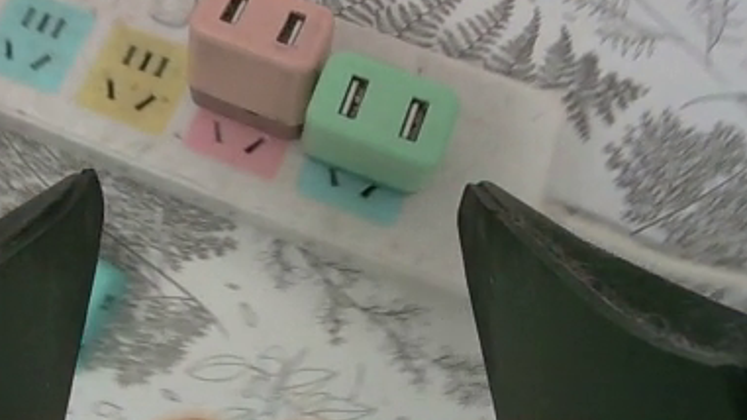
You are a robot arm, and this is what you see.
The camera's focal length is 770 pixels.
(1) Say how far the tool tip is from the green plug at 379,122.
Solution: The green plug at 379,122 is 7.2 cm away.
(2) Does reaching the white power strip at 504,163 mean moving the hand left or right?
Solution: Right, I think.
(3) how far ahead of the gripper tips is the pink plug at 261,48 along its axis
Solution: 7.3 cm from the fingertips.
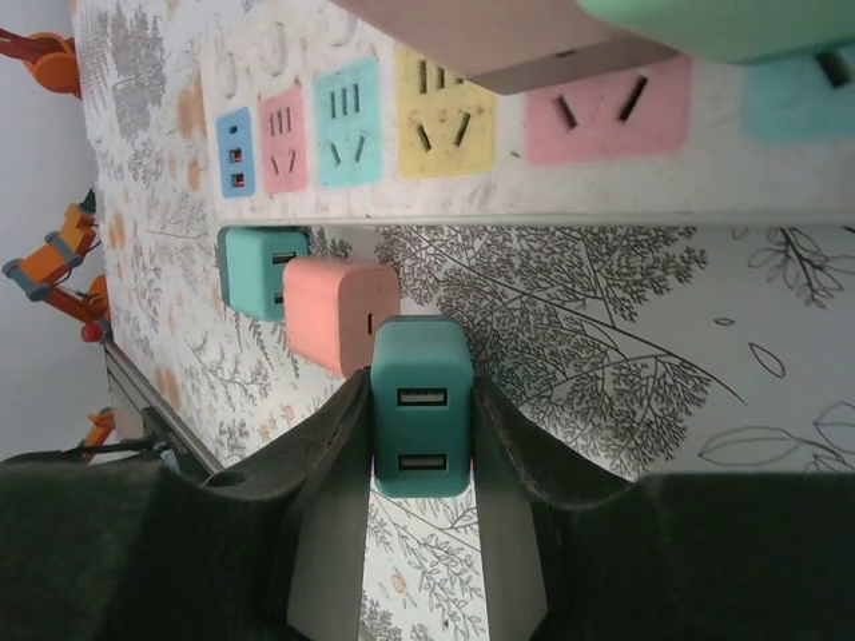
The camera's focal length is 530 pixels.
(4) Say how far the tool tip is from the teal plug at 421,406.
Solution: The teal plug at 421,406 is 1.8 cm away.
(5) Does reaching the white power strip at 560,160 mean moving the hand left or right?
Solution: Right, I think.
(6) how far ahead of the gripper tips is the white power strip at 560,160 along its axis
Solution: 0.9 cm from the fingertips.
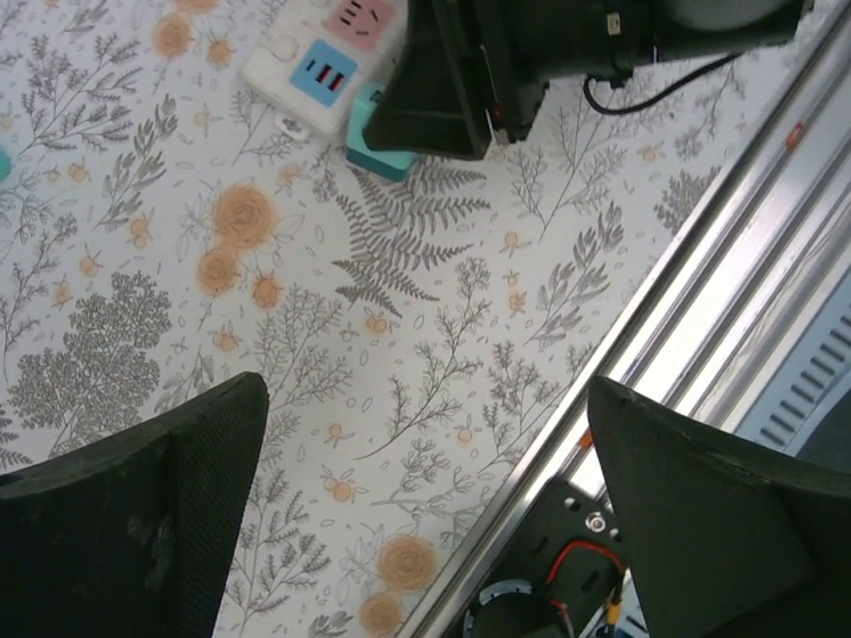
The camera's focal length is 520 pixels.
(7) Say how far the tool tip is from the metal rail at 745,279.
Solution: The metal rail at 745,279 is 29.1 cm away.
(8) Does reaching the socket at 326,60 mean moving the hand left or right?
Solution: Left, I think.
(9) how far ahead of the gripper tips is the socket at 326,60 along its axis
Solution: 26.0 cm from the fingertips.
